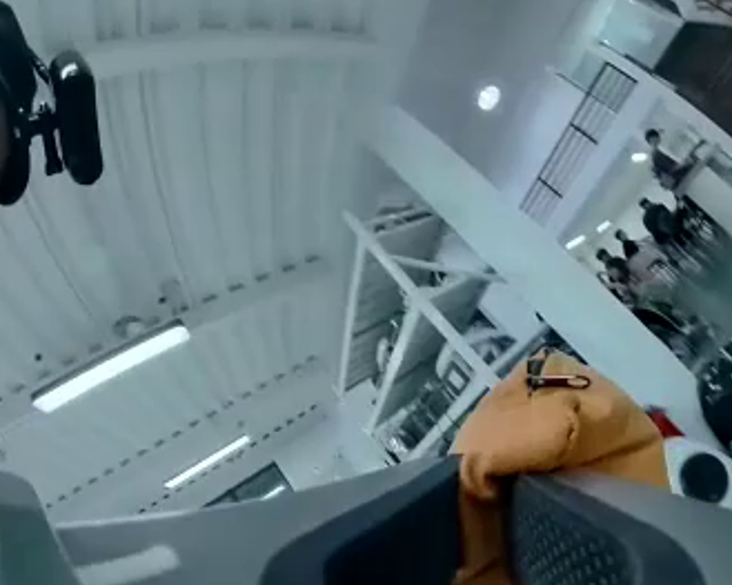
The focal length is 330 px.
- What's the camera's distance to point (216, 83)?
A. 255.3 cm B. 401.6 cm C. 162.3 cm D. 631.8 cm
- C
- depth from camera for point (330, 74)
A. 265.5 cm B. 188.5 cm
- B
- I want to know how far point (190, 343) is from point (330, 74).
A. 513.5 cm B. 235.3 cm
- B
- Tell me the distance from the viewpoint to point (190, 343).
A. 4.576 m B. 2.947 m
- B
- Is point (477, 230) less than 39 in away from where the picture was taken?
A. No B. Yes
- A
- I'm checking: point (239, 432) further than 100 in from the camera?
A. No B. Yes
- B
